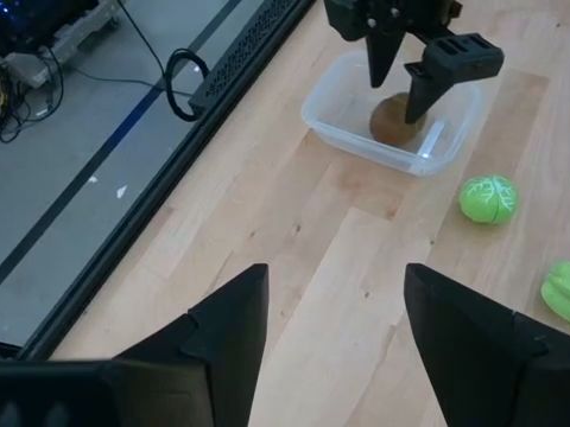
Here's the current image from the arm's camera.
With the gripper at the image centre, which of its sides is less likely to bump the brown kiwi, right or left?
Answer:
Left
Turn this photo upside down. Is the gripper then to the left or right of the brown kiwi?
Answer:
Right
